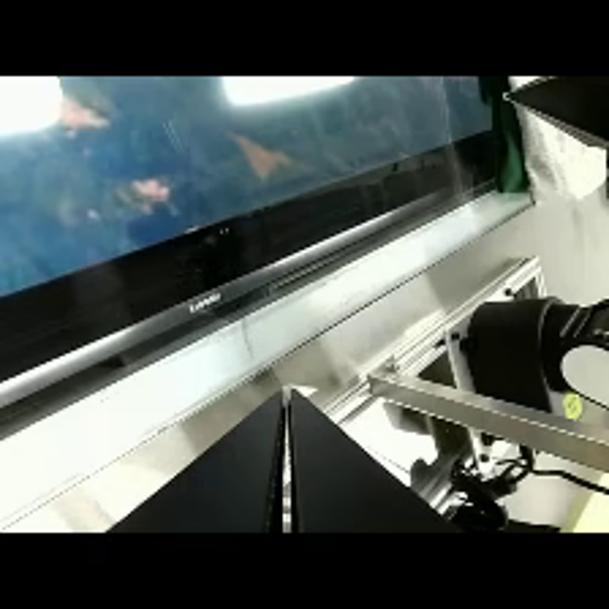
The point at (218, 392) further away than the point at (583, 357)? Reply YES or NO. Answer: NO.
Is the point at (455, 338) at less than 1000 millimetres from the camera? Reply YES or NO. Answer: YES.
distance camera the point at (172, 110) Answer: 420 millimetres.
How far from the camera would you say the point at (66, 207) is? Answer: 364 millimetres.
i need the depth for the point at (61, 227) Answer: 361 millimetres.
depth from camera for the point at (66, 137) Answer: 365 millimetres.
